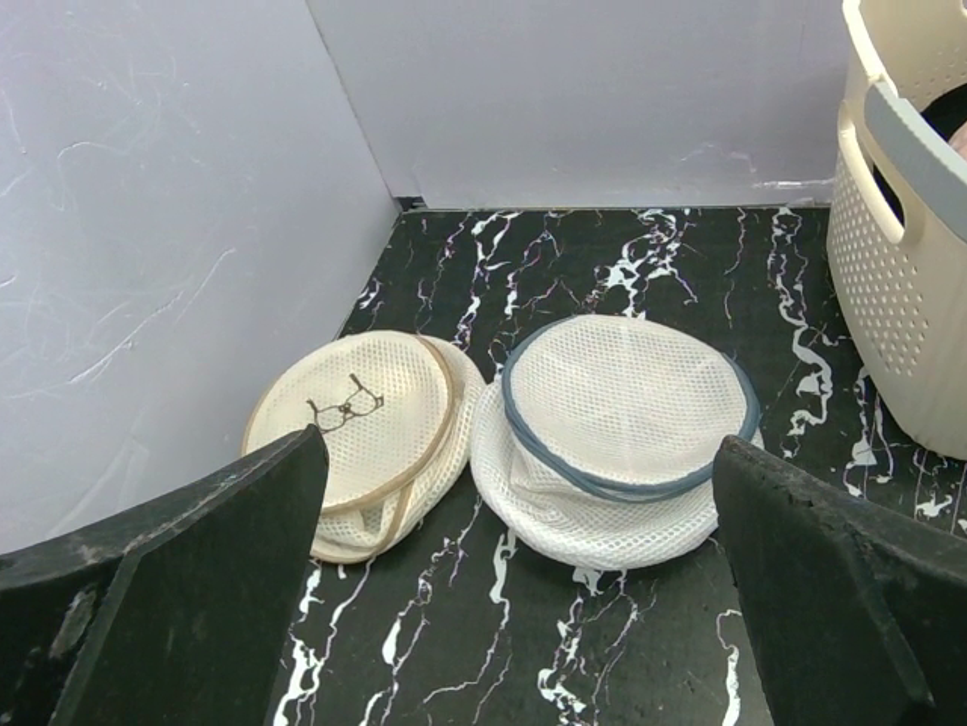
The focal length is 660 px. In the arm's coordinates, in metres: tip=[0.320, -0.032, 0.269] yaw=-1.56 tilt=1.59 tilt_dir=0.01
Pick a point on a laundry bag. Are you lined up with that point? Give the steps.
Laundry bag: pixel (387, 386)
Where the gripper would land, going straight down: (617, 724)
Offset right in the picture ≈ -0.152 m
Offset up in the picture ≈ 0.232 m
Picture right, in the arm's axes = (cos(yaw), sin(yaw)) = (cos(-1.56), sin(-1.56)) = (0.011, -1.000)
Picture up, in the arm's axes = (-sin(yaw), cos(yaw)) = (1.000, 0.011)
Move = offset right * picture right + offset up * picture up = -0.152 * (0.011, -1.000) + 0.232 * (1.000, 0.011) = (0.230, 0.155) m
Target = tip + move = (0.320, -0.032) + (0.230, 0.155) = (0.550, 0.123) m
Length of the move = sqrt(0.230^2 + 0.155^2) = 0.277 m
Lined up (within 0.02 m)? 0.277 >= 0.02, so no
